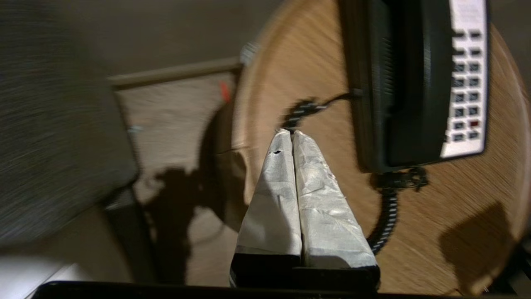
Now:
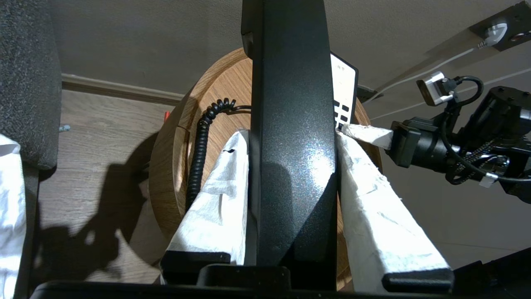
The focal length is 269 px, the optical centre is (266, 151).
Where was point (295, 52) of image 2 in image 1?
moved
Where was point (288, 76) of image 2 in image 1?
moved
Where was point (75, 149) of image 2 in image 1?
[151, 146]
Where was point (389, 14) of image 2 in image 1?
out of view
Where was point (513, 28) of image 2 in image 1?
out of view
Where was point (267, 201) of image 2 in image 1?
moved
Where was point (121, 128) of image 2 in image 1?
[185, 114]
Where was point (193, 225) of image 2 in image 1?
on the gripper
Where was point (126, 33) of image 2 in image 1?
[153, 17]
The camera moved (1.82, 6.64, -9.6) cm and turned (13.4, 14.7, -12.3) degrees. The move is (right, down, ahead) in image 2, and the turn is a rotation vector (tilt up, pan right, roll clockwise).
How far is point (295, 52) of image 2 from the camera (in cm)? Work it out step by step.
In image 1: it moved, so can't triangulate
Depth ~ 11.0 cm
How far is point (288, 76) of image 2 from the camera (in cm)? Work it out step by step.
In image 1: it moved, so can't triangulate
Depth ~ 10.6 cm
